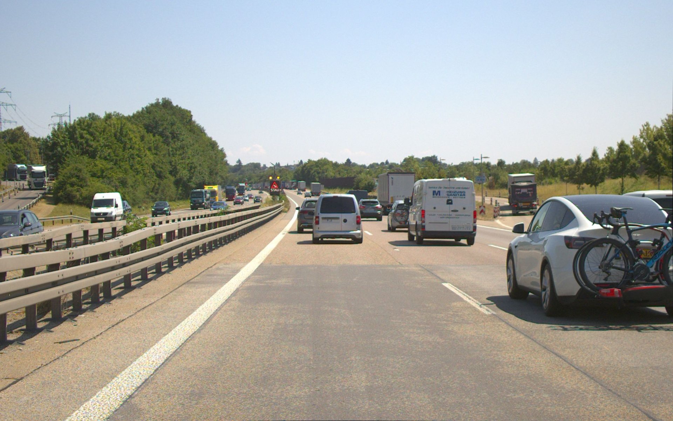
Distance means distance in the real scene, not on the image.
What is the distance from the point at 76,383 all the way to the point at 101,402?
110 cm

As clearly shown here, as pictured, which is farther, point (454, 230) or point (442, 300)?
point (454, 230)

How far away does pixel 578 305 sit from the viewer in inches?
574

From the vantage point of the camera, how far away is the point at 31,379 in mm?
10226

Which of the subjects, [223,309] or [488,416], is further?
[223,309]

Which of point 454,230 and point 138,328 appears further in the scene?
point 454,230

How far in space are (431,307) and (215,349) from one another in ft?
17.5

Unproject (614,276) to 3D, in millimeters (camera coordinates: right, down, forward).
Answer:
(3291, 818, 14085)

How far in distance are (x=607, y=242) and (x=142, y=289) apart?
918cm

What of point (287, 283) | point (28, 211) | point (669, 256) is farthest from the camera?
point (28, 211)

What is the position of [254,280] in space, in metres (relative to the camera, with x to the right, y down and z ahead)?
(-1.48, 1.36, 22.25)

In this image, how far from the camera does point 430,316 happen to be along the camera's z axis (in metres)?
15.7

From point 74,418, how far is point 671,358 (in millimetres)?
5988

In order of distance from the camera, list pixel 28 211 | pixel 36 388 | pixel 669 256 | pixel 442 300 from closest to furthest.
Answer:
pixel 36 388 → pixel 669 256 → pixel 442 300 → pixel 28 211

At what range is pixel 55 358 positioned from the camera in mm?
11709

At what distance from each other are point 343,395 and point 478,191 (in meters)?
31.2

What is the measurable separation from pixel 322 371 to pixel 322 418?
92.0 inches

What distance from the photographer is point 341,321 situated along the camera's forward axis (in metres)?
14.9

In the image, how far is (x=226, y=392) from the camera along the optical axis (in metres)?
9.38

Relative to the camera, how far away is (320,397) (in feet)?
30.6

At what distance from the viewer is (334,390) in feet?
31.1

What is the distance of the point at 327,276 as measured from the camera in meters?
23.2

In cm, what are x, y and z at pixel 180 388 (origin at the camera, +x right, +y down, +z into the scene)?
(-123, 145, 963)
